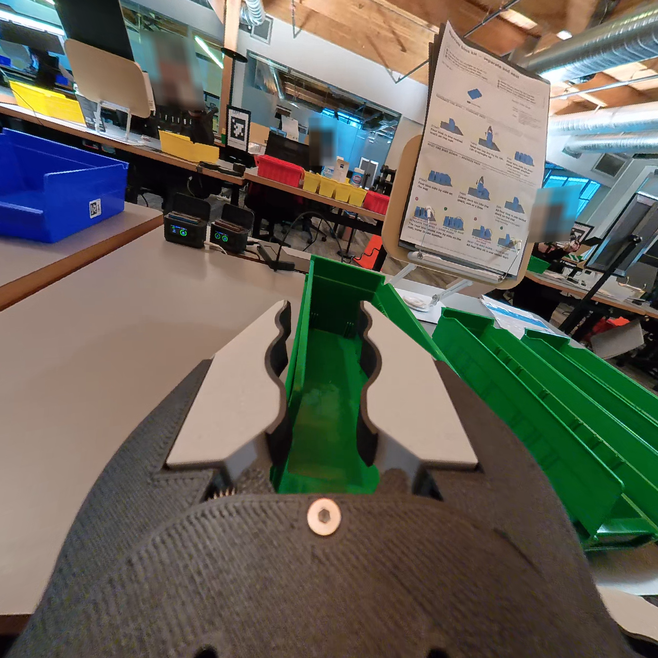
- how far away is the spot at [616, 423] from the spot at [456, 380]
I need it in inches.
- That's roughly 13.4 in.
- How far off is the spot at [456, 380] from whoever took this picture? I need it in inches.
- That's 3.4 in.
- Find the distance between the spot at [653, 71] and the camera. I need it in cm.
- 367.2 cm.
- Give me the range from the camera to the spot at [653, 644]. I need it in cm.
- Estimated at 13.9 cm.
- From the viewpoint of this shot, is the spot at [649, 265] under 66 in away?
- no
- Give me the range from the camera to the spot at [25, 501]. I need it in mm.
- I'd say 179 mm.
